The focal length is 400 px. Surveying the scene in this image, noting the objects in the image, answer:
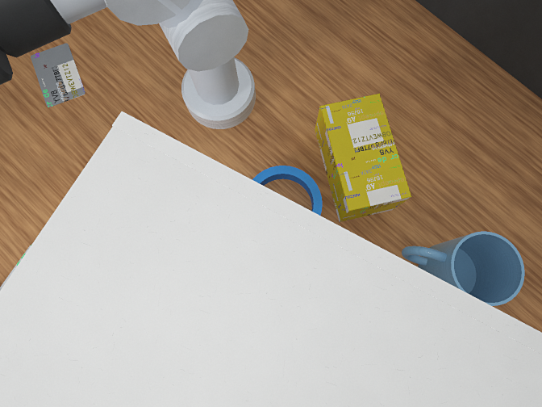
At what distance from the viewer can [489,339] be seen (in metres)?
0.21

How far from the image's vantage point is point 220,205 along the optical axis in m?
0.23

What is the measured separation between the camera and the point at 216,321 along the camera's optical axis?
0.701ft

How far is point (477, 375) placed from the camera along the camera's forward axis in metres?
0.20

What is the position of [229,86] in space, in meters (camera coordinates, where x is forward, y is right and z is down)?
(0.478, -0.050, -0.141)

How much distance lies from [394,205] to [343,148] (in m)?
0.10

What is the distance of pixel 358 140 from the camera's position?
1.492 feet

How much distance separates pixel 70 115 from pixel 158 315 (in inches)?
17.03

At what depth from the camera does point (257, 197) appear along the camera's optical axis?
0.23m

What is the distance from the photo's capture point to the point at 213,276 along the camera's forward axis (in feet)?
0.72

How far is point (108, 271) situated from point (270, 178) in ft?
1.00

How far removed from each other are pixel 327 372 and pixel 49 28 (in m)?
0.30

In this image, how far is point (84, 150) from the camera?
535 millimetres

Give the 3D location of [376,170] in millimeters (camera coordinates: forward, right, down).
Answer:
(446, 120, -37)

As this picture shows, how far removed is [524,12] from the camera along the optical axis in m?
0.47

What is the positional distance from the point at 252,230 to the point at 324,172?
0.31m

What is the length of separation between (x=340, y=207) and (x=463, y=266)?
0.569 ft

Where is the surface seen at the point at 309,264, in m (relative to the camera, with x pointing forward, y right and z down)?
(0.219, 0.021, 0.034)
